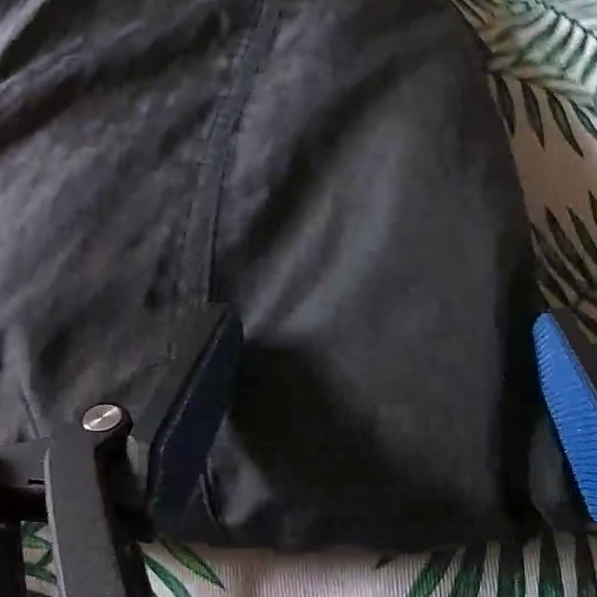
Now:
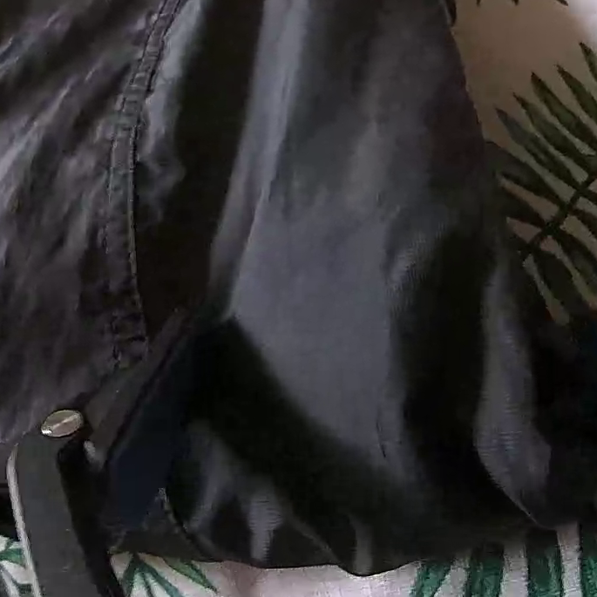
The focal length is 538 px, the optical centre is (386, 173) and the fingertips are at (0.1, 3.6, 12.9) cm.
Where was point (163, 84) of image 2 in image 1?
[251, 126]
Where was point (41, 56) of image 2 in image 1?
[119, 63]
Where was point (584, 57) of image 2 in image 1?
[590, 204]
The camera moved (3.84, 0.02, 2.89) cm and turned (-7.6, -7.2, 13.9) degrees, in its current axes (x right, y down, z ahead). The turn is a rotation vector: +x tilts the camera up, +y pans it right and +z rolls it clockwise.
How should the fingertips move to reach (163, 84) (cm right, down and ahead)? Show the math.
Same point in image 1: (251, 126)
Lens distortion: too large to triangulate
Estimated depth ≈ 14.5 cm
Right of the camera ≈ -6.5 cm
Down from the camera ≈ -2.6 cm
From the fingertips = (right, down, depth) - fingertips = (-6.5, -2.6, 14.5) - (0.1, 3.6, 12.9) = (-6.6, -6.2, 1.6) cm
Between the fingers? no
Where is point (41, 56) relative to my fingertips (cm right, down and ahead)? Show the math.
Same point in image 1: (119, 63)
Lens distortion: too large to triangulate
Estimated depth ≈ 16.8 cm
Right of the camera ≈ -13.0 cm
Down from the camera ≈ -4.4 cm
From the fingertips = (right, down, depth) - fingertips = (-13.0, -4.4, 16.8) - (0.1, 3.6, 12.9) = (-13.1, -8.0, 3.9) cm
Between the fingers? no
